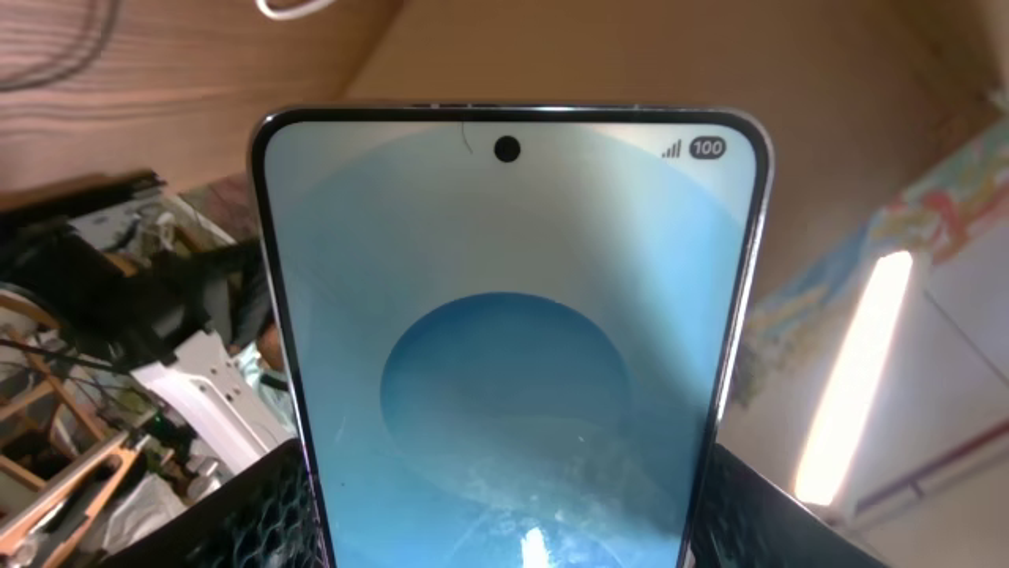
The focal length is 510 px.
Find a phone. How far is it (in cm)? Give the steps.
Position in the image: (510, 245)
Edge pixels: (282, 336), (738, 336)
Size in pixels = 738 - 282 = 456 px
True size ≈ 7.3 cm
Distance from the camera = focal length × true size / size in pixels = 510 × 7.3 / 456 = 8.2 cm
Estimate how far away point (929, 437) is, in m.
2.238
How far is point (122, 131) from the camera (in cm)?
46.5
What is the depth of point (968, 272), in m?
2.074
